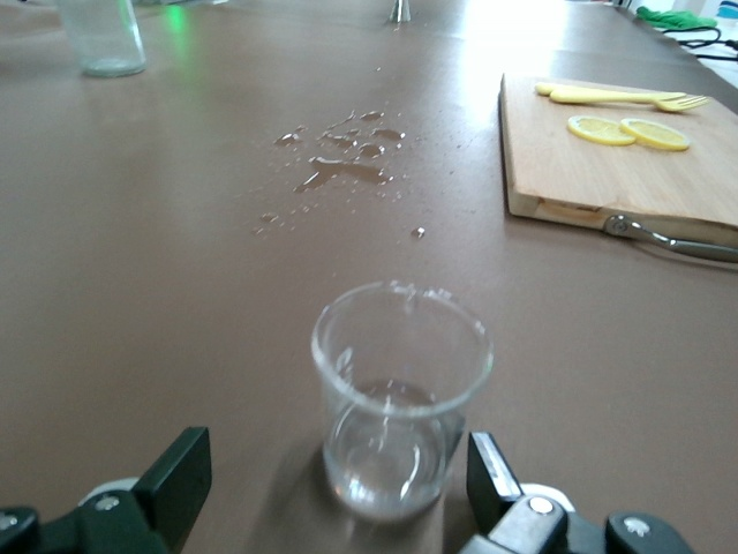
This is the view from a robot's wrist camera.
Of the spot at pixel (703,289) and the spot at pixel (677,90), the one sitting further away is the spot at pixel (677,90).
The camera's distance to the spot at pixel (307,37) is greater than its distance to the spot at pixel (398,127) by 30 cm.
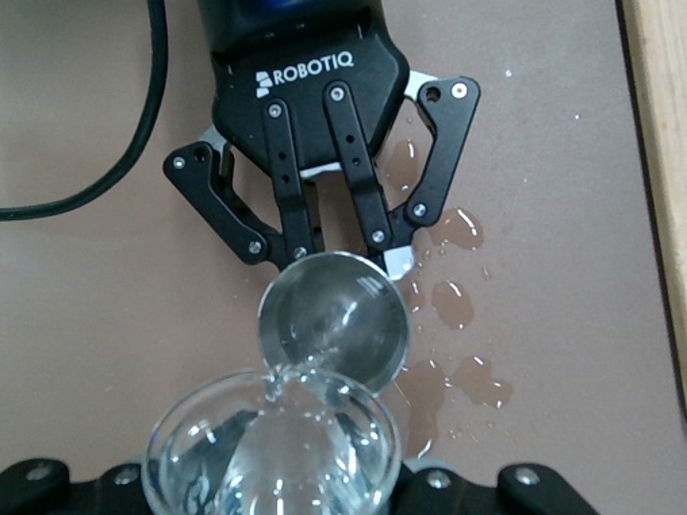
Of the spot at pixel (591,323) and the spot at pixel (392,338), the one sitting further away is the spot at pixel (591,323).
